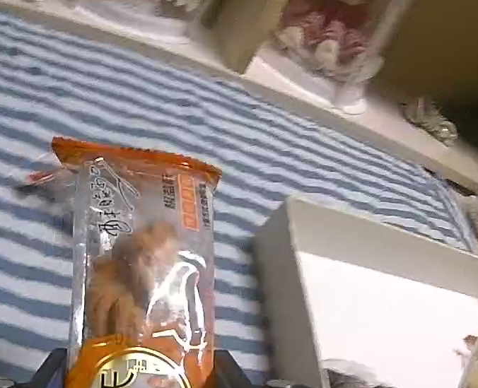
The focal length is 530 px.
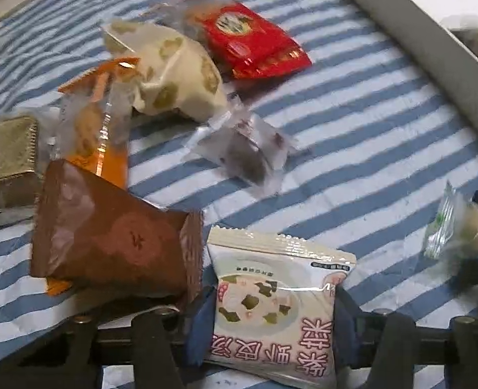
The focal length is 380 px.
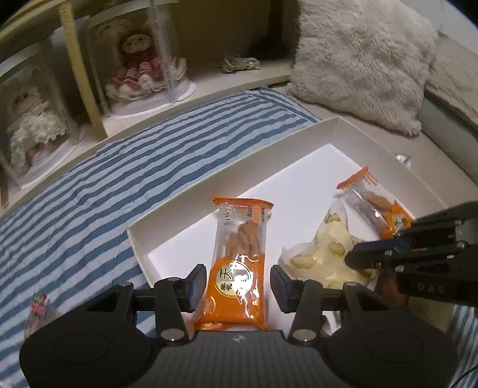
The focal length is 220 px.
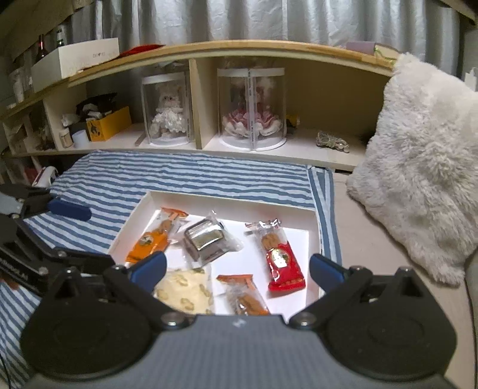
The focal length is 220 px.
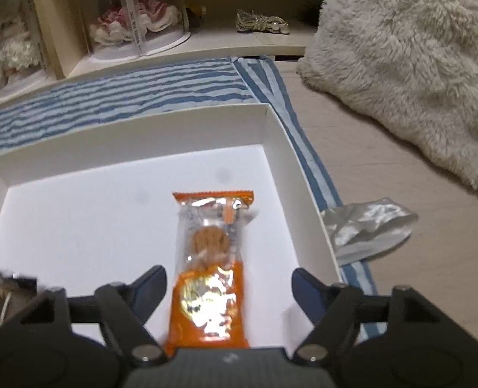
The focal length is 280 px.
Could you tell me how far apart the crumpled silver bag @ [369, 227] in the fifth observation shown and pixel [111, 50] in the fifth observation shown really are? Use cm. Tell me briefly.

Approximately 46.8 cm.

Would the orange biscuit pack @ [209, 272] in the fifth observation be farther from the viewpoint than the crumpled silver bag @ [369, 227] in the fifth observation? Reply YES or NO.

NO

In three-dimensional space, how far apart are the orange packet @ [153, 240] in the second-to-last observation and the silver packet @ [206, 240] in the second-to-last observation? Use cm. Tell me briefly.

Looks like 9.3 cm.

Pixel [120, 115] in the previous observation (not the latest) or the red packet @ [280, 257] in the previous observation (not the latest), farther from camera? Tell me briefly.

Looks like pixel [120, 115] in the previous observation (not the latest).

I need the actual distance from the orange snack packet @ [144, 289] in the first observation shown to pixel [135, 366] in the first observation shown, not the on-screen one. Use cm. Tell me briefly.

About 2.2 cm apart.

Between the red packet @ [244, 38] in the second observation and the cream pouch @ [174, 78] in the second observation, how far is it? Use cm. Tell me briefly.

My estimate is 6.2 cm.

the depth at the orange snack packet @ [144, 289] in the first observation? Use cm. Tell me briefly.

The orange snack packet @ [144, 289] in the first observation sits about 14.1 cm away.

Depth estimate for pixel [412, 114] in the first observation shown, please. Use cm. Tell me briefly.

Around 76.4 cm.

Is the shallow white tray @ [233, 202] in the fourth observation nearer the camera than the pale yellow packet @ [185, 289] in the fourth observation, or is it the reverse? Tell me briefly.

The closer one is the pale yellow packet.

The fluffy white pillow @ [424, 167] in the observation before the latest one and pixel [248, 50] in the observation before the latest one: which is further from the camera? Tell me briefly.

Pixel [248, 50] in the observation before the latest one.

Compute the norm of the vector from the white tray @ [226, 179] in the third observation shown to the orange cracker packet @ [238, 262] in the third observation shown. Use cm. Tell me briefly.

They're about 8.9 cm apart.

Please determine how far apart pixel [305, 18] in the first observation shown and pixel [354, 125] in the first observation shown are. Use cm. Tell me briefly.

It comes to 14.2 cm.

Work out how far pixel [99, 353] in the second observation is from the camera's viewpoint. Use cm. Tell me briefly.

Roughly 8.8 cm.

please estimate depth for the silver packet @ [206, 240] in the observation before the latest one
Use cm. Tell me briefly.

It's about 33.9 cm away.

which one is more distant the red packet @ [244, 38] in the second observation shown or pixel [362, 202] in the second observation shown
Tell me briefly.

the red packet @ [244, 38] in the second observation shown

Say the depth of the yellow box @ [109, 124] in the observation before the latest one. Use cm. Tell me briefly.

I'd say 71.2 cm.

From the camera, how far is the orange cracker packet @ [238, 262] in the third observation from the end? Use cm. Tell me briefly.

I'd estimate 17.9 cm.

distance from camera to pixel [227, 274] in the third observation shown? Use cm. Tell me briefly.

That's 17.4 cm.

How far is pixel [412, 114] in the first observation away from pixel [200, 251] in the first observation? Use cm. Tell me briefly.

I get 68.4 cm.

